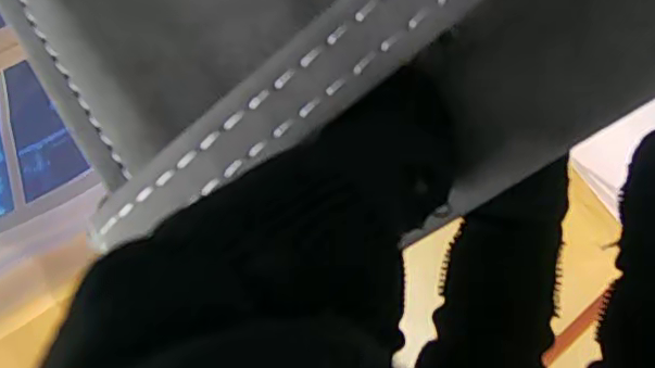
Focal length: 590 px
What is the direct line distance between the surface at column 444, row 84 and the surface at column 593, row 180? About 42.6 cm, straight-line.
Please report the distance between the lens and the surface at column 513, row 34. Estimated at 10.1 cm.
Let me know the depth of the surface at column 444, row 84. Somewhere near 10.7 cm.
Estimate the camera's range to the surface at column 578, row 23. 9.7 cm from the camera.
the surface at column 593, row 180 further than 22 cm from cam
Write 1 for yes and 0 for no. 1
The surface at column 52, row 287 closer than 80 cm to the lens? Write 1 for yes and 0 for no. 1
